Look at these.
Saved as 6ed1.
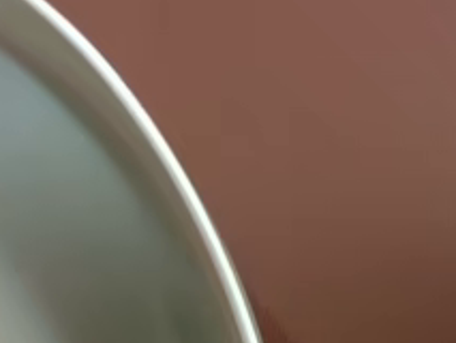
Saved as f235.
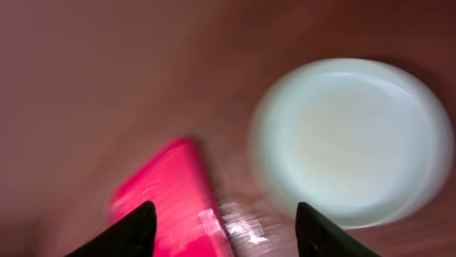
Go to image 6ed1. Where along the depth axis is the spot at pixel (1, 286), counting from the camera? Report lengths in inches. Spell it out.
four inches
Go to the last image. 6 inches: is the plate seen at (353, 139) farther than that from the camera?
yes
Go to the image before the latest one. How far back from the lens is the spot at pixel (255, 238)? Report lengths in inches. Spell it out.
twenty-five inches
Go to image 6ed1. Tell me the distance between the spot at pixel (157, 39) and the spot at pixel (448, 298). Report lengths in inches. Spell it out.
fifteen inches
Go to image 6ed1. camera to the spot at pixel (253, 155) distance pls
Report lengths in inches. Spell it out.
twenty-three inches
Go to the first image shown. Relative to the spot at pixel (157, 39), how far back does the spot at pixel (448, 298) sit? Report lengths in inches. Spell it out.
six inches
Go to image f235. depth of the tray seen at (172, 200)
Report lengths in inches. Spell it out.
seventeen inches
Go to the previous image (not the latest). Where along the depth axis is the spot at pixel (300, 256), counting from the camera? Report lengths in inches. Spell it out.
twenty-six inches
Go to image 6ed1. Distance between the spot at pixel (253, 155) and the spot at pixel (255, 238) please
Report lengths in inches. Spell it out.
four inches
